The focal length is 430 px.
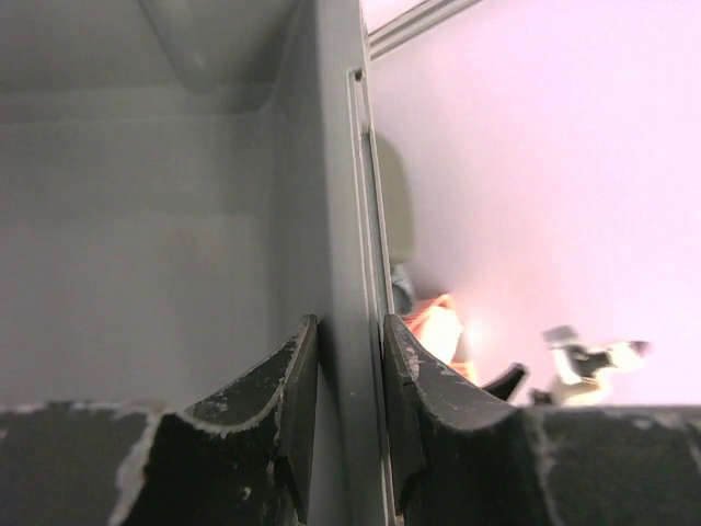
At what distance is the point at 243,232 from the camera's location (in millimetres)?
226

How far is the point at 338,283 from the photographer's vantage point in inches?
5.32

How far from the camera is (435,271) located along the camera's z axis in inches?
31.71

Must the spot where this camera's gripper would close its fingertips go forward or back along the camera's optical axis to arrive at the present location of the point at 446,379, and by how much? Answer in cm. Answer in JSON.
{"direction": "back", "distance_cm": 6.3}

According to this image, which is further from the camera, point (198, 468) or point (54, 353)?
point (54, 353)

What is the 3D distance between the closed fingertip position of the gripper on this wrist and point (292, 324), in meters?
0.047

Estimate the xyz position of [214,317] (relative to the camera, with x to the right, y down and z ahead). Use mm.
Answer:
(-72, 28, 215)

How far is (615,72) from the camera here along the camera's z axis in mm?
561

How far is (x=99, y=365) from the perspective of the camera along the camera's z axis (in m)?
0.207

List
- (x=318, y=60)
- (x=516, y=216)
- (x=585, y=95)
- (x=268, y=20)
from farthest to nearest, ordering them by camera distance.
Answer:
(x=516, y=216) → (x=585, y=95) → (x=268, y=20) → (x=318, y=60)

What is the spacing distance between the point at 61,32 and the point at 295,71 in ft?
0.359

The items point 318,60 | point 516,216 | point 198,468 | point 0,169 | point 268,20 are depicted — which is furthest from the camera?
point 516,216

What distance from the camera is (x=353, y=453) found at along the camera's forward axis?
0.122 metres

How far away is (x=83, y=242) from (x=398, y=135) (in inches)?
24.83

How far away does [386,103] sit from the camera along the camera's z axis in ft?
2.514

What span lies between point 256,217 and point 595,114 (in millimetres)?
557

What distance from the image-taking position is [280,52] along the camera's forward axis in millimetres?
215

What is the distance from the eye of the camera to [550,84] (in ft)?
2.000

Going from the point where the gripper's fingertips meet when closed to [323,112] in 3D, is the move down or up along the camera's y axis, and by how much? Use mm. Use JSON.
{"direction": "up", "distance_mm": 73}

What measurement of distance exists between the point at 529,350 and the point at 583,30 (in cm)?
49.8

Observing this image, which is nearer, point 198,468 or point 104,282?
point 198,468

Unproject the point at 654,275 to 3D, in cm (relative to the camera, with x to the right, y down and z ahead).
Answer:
(42.4, 1.9, 60.3)

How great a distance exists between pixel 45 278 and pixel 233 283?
9.5cm

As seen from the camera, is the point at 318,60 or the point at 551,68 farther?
the point at 551,68

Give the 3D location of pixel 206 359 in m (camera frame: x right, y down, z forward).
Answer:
(-0.075, 0.048, 0.210)

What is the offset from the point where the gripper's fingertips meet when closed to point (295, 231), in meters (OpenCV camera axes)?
(-0.025, -0.032, 0.038)

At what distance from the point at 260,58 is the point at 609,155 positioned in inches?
21.69
